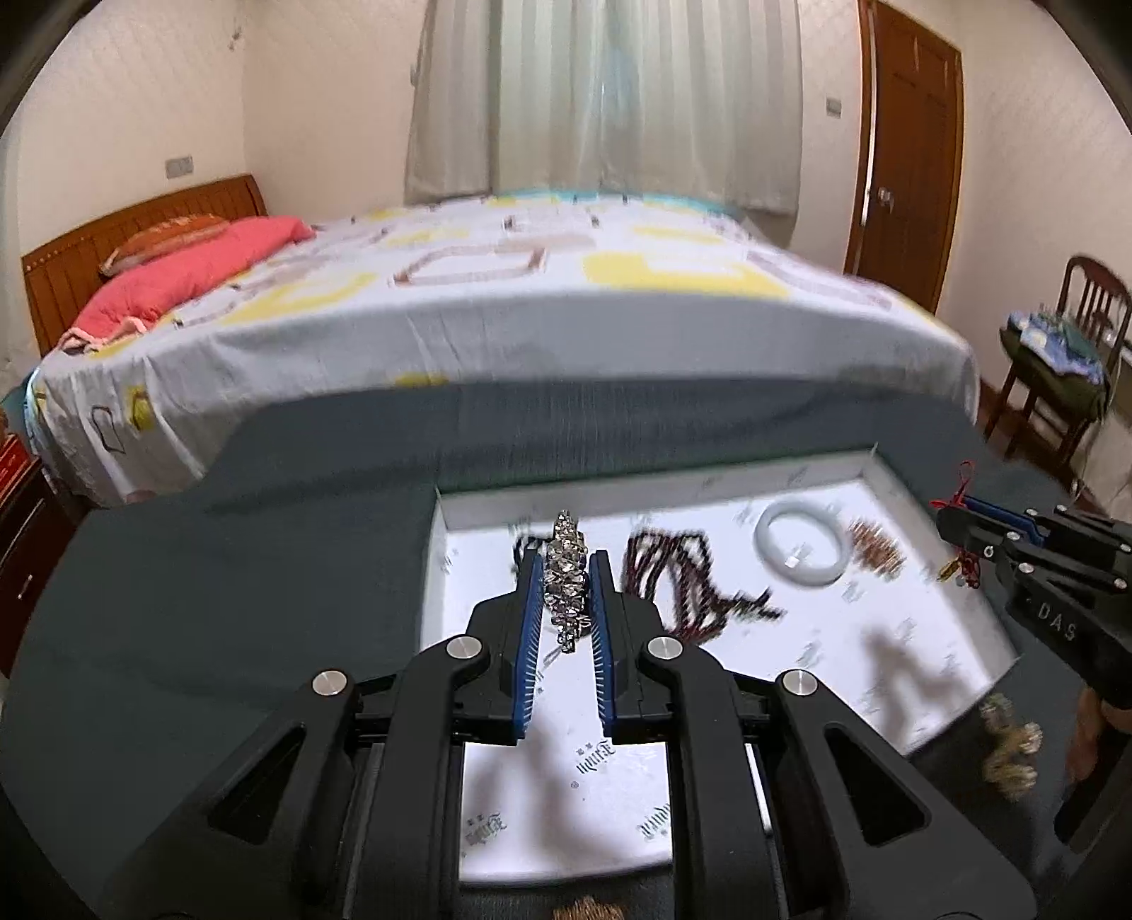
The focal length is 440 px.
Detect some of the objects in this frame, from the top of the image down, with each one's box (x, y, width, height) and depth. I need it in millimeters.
1. bed: [25, 176, 953, 329]; 463 mm
2. white tray: [421, 453, 594, 432]; 175 mm
3. white jade bangle: [753, 499, 100, 88]; 237 mm

